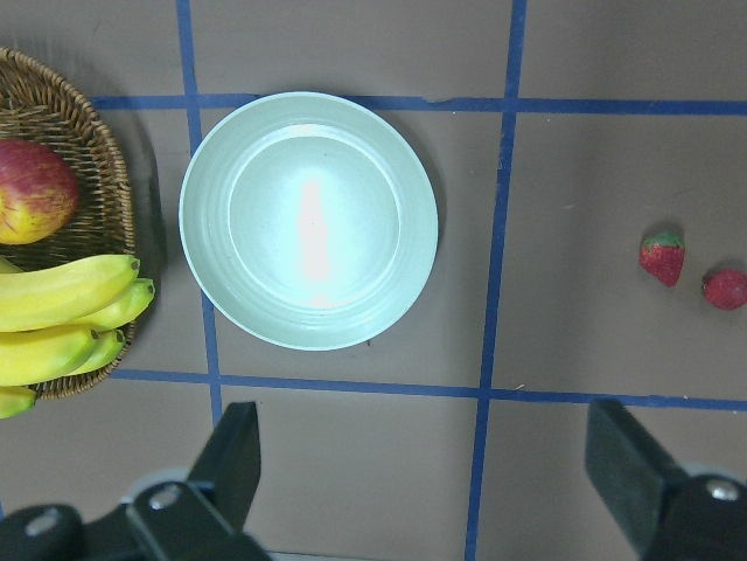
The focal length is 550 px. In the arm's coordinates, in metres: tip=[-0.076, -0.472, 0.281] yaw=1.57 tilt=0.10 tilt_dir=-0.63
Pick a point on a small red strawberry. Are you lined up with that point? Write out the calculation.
Small red strawberry: at (662, 250)
Going straight down, the gripper lands at: (427, 230)
Gap right in the picture: about 0.171 m
Gap up in the picture: about -0.014 m
Picture right, in the arm's axes = (cos(yaw), sin(yaw)) = (cos(1.57), sin(1.57)) = (0.001, 1.000)
Picture up, in the arm's axes = (-sin(yaw), cos(yaw)) = (-1.000, 0.001)
Move = gap right * picture right + gap up * picture up = 0.171 * (0.001, 1.000) + (-0.014) * (-1.000, 0.001) = (0.014, 0.171) m
Target = tip + move = (-0.076, -0.472) + (0.014, 0.171) = (-0.062, -0.301) m
Length of the move = sqrt(0.014^2 + 0.171^2) = 0.172 m
Lined up (within 0.02 m)? 0.172 >= 0.02, so no
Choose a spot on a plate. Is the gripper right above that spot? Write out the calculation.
Plate: at (309, 219)
Going straight down, the gripper lands at: (427, 230)
Gap right in the picture: about -0.092 m
Gap up in the picture: about 0.006 m
Picture right, in the arm's axes = (cos(yaw), sin(yaw)) = (cos(1.57), sin(1.57)) = (0.001, 1.000)
Picture up, in the arm's axes = (-sin(yaw), cos(yaw)) = (-1.000, 0.001)
Move = gap right * picture right + gap up * picture up = -0.092 * (0.001, 1.000) + 0.006 * (-1.000, 0.001) = (-0.006, -0.092) m
Target = tip + move = (-0.076, -0.472) + (-0.006, -0.092) = (-0.082, -0.564) m
Length of the move = sqrt((-0.006)^2 + (-0.092)^2) = 0.092 m
Lined up (within 0.02 m)? 0.092 >= 0.02, so no
